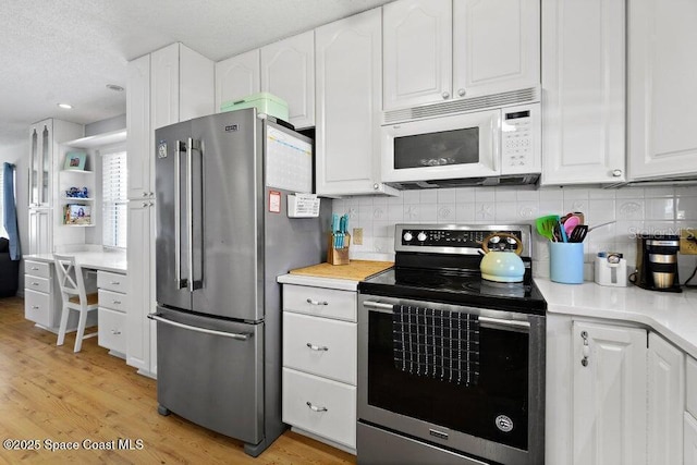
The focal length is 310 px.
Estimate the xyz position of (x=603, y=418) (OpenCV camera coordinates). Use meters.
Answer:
(0.92, 0.67, 1.13)

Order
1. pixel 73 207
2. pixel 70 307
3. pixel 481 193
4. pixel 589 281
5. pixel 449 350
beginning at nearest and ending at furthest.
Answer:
1. pixel 449 350
2. pixel 589 281
3. pixel 481 193
4. pixel 70 307
5. pixel 73 207

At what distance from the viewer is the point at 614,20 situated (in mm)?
1349

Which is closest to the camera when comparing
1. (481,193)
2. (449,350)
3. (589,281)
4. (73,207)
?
(449,350)

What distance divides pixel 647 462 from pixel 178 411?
2172mm

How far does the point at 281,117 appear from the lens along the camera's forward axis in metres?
2.00

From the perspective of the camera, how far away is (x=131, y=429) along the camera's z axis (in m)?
1.83

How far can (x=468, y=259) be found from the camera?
181cm

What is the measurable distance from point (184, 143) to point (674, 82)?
2.19m

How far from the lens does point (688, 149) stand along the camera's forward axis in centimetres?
113

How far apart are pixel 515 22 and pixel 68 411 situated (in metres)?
3.42

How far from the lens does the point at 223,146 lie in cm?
165

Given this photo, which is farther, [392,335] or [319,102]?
[319,102]

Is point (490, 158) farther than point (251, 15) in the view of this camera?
No

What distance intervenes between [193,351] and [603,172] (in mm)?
2235

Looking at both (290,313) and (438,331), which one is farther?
(290,313)

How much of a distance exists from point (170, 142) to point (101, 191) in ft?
10.9

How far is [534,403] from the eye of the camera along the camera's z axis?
1216 mm

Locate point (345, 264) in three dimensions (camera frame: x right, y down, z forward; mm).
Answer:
(-18, 210, 2084)

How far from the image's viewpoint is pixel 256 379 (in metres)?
1.60

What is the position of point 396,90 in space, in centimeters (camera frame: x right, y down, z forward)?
(27, -80, 176)

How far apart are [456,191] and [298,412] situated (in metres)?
1.58

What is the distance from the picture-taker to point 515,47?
1.50 m
